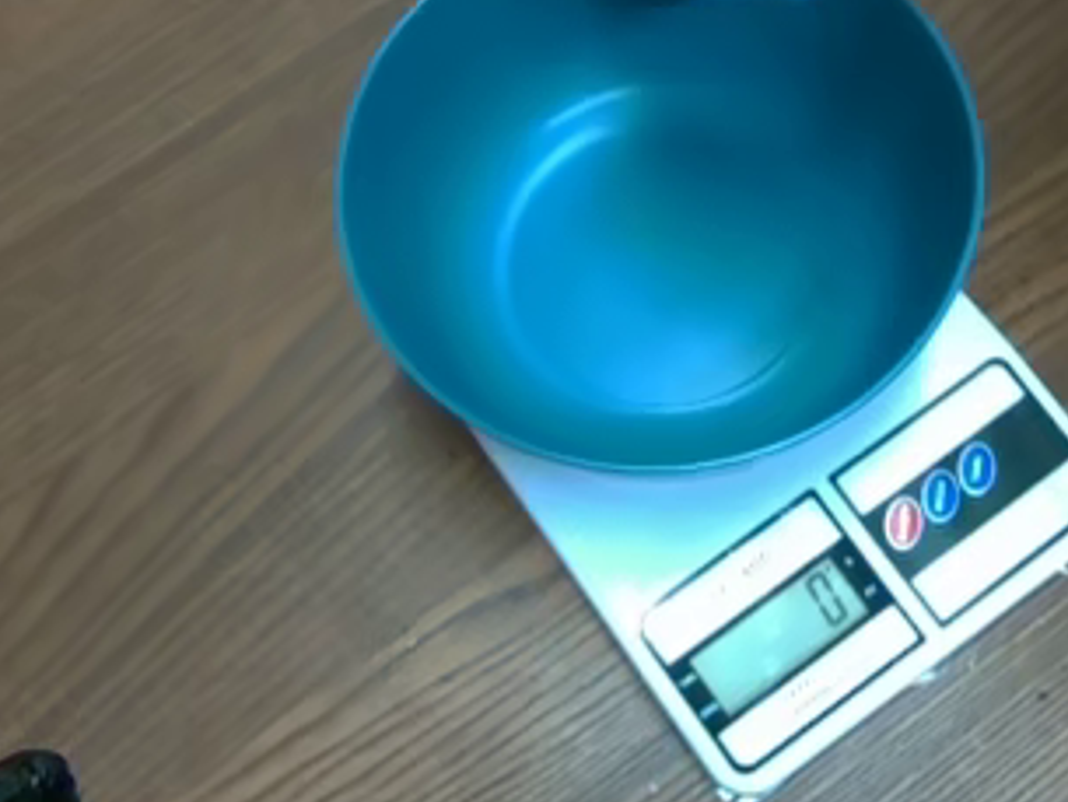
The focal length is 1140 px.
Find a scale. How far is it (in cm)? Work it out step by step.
Location: (793, 576)
Edge pixels: (610, 629), (1009, 344)
Size in the image = √((1009 − 610)² + (629 − 344)²) = 490 px
Physical size ≈ 15.2 cm
Distance from the camera = focal length × physical size ÷ size in the image = 1140 × 15.2 ÷ 490 = 35.4 cm
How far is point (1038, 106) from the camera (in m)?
0.409
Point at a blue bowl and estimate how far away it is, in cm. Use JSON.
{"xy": [660, 166], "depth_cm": 36.8}
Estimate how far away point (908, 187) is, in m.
0.326
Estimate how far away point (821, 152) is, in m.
0.357
